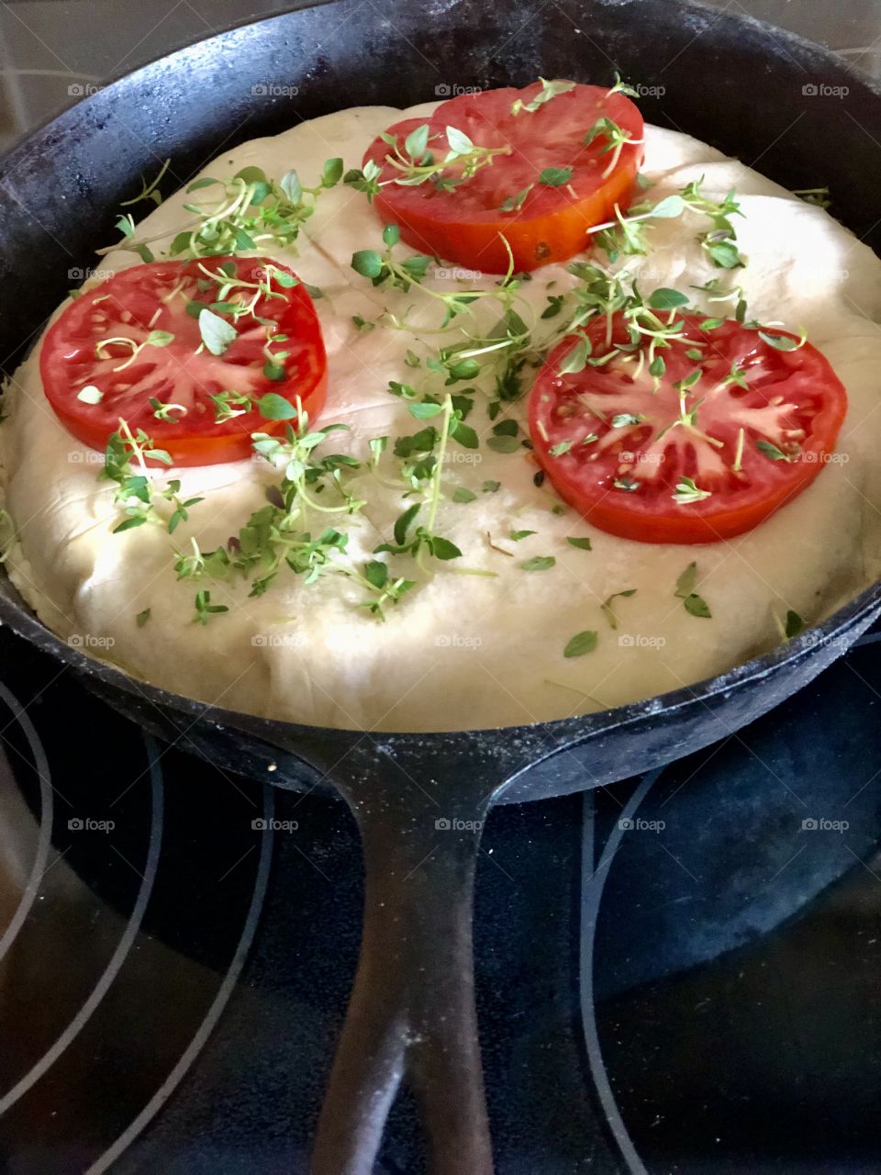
Looking at the red tomato slice seen at (661, 452), how wide is it? Roughly is fine. Answer: approx. 3 inches
